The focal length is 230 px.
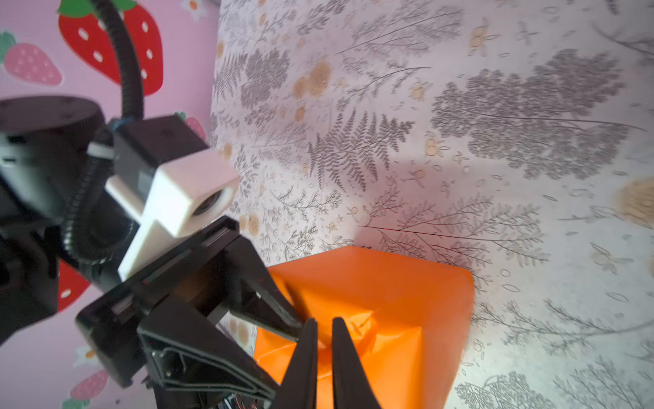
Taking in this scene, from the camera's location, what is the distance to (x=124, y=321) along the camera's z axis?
0.414 ft

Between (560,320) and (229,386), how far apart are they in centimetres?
23.4

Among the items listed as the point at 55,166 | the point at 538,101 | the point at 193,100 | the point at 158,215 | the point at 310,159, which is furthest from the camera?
the point at 193,100

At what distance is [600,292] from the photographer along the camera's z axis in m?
0.163

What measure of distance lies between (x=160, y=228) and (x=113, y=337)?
0.063 meters

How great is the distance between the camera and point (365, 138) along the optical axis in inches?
11.20

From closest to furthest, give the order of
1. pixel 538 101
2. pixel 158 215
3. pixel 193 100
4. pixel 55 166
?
pixel 158 215 → pixel 55 166 → pixel 538 101 → pixel 193 100

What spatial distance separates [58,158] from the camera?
0.128 m

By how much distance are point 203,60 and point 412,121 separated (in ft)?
2.001

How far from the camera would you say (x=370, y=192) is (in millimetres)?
280

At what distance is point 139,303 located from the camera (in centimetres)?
12.6

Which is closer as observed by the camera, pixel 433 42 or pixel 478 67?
pixel 478 67

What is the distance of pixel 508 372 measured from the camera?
195mm

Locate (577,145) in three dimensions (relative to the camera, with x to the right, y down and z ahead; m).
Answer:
(0.182, -0.040, 0.169)

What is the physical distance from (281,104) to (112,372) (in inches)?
14.25

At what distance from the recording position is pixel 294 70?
0.372 meters

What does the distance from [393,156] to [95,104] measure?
253 mm

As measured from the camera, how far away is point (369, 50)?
28.2 centimetres

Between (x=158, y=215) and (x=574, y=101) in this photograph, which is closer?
(x=158, y=215)

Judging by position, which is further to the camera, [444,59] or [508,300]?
[444,59]

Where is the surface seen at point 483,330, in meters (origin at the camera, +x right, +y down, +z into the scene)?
(0.137, 0.103, 0.206)

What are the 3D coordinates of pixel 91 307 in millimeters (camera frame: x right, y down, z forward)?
(-120, 49, 118)

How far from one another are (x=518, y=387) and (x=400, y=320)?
0.158 m
